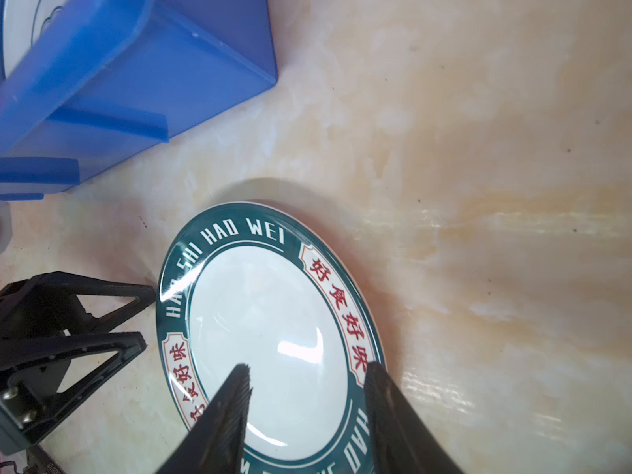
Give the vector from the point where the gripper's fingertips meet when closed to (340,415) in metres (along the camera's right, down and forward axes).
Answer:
(0.018, 0.047, 0.058)

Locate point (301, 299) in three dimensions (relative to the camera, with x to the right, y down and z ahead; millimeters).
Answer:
(-9, 35, 163)

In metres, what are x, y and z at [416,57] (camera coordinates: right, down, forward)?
(0.047, -0.079, 0.122)

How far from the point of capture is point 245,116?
6.74 inches

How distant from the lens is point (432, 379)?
0.448ft

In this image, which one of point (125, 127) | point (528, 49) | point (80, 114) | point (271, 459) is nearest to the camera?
point (528, 49)

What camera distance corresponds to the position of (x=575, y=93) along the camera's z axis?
0.330 feet

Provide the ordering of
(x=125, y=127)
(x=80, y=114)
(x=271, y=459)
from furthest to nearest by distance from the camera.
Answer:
(x=271, y=459) > (x=125, y=127) > (x=80, y=114)

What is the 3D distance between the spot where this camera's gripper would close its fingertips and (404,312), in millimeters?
67

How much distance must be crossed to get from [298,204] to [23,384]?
0.639 ft

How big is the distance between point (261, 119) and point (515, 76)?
0.129m

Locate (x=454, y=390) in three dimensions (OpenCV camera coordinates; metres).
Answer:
(0.066, 0.068, 0.132)

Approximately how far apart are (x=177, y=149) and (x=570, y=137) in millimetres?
234

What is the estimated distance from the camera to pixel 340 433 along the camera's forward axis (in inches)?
6.06

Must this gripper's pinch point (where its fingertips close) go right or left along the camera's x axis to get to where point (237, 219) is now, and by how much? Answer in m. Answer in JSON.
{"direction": "left", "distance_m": 0.045}

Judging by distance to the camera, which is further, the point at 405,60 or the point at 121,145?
the point at 121,145

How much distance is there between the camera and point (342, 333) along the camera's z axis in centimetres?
14.8

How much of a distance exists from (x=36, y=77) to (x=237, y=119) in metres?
0.098

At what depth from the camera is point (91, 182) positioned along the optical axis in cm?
27.4

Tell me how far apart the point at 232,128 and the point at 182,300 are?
0.129m

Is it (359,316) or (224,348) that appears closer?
(359,316)

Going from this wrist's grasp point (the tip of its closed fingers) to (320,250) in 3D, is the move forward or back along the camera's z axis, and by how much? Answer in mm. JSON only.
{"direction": "forward", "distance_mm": 41}

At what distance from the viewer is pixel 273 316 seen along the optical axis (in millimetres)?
179

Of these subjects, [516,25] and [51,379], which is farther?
[51,379]

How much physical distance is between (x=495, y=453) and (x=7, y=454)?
272 mm

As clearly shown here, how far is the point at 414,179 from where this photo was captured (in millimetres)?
129

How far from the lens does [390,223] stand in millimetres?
137
